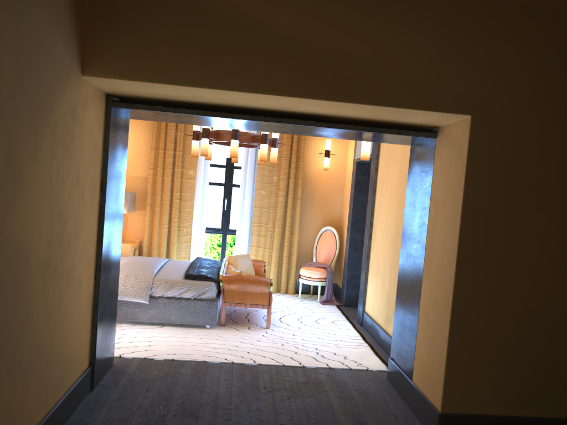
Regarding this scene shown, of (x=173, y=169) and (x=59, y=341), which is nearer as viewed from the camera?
(x=59, y=341)

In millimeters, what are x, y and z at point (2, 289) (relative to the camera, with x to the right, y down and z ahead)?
(-1252, 298, 2187)

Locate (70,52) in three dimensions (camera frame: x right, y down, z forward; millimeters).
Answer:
(-1206, -964, 2773)

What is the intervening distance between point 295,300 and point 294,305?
35 centimetres

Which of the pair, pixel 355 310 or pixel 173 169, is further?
pixel 173 169

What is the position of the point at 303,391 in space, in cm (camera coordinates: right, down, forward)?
(16, 138, 400)

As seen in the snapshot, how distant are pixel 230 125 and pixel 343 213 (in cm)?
426

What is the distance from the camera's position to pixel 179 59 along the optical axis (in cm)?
304

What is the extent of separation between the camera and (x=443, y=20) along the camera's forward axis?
3.17 metres

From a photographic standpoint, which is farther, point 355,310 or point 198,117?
point 355,310

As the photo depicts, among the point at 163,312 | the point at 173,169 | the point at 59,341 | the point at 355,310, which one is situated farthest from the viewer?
the point at 173,169

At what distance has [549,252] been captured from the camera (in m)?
3.33

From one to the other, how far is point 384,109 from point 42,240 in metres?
2.23

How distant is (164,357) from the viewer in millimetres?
4497

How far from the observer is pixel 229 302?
5.68 metres

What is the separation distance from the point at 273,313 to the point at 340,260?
1898mm

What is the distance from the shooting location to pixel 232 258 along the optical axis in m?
6.88

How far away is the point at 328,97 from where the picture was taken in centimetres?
314

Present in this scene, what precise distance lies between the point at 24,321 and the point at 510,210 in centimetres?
299

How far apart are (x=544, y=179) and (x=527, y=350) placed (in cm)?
116

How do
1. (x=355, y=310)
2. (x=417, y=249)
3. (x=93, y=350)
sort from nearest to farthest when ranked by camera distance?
(x=93, y=350) → (x=417, y=249) → (x=355, y=310)

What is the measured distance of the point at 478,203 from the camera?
3263 mm

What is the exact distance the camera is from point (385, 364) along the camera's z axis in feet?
15.8
